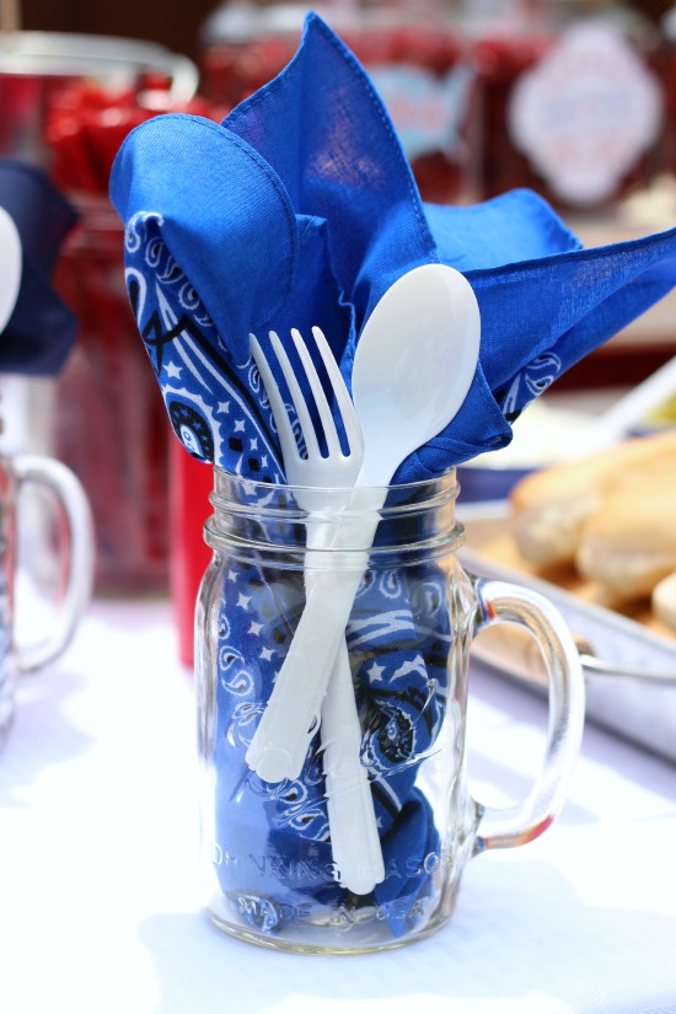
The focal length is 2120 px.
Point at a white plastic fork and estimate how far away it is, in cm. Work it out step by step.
Position in the image: (321, 534)
Opposite edges: (296, 332), (355, 892)
Size in the image = √((355 - 296)² + (892 - 332)²) = 563 px
Physical size ≈ 16.0 cm
Depth = focal length × physical size / size in the image = 2120 × 16.0 / 563 = 60.2 cm
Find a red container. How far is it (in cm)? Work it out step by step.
Position in the image: (113, 412)
Opposite edges: (87, 202), (135, 593)
Size in the image = √((135 - 87)² + (593 - 202)²) = 394 px
Physical size ≈ 17.6 cm
Depth = focal length × physical size / size in the image = 2120 × 17.6 / 394 = 94.7 cm
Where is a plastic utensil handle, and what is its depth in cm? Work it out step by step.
Position in the image: (345, 763)
Opposite edges: (312, 520), (360, 892)
Size in the image = √((360 - 312)² + (892 - 520)²) = 375 px
Physical size ≈ 10.7 cm
Depth = focal length × physical size / size in the image = 2120 × 10.7 / 375 = 60.5 cm
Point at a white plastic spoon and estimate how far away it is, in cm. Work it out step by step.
Position in the image: (395, 427)
Opposite edges: (269, 781), (450, 268)
Size in the image = √((450 - 269)² + (781 - 268)²) = 544 px
Physical size ≈ 15.2 cm
Depth = focal length × physical size / size in the image = 2120 × 15.2 / 544 = 59.2 cm
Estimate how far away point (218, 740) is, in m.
0.625
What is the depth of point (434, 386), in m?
0.594
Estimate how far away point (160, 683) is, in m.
0.852
